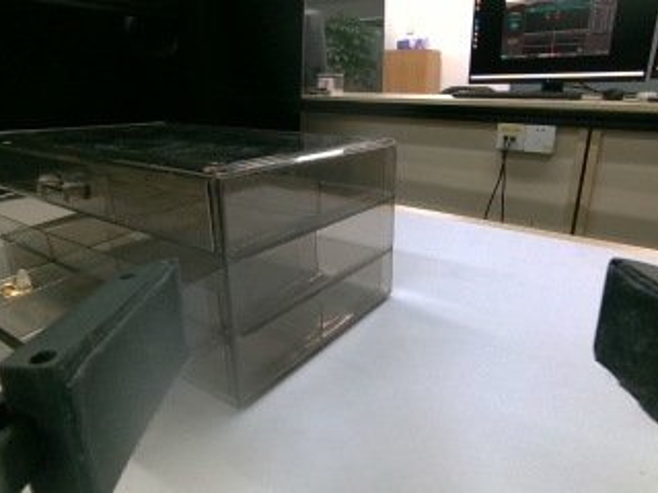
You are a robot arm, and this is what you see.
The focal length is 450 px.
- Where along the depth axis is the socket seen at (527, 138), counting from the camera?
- About 113.6 cm.
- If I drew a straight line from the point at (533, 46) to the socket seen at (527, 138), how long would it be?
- Approximately 30.3 cm.
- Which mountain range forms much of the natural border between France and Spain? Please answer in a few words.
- The Pyrenees
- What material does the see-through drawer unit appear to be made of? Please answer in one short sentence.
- It appears to be made of tinted transparent plastic.
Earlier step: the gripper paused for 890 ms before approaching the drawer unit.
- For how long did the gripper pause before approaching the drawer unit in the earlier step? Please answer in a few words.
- 890 ms
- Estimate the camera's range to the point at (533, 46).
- Estimated at 122.4 cm.
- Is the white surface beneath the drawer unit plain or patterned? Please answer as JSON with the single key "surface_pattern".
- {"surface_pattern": "plain"}
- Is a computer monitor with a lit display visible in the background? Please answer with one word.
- Yes
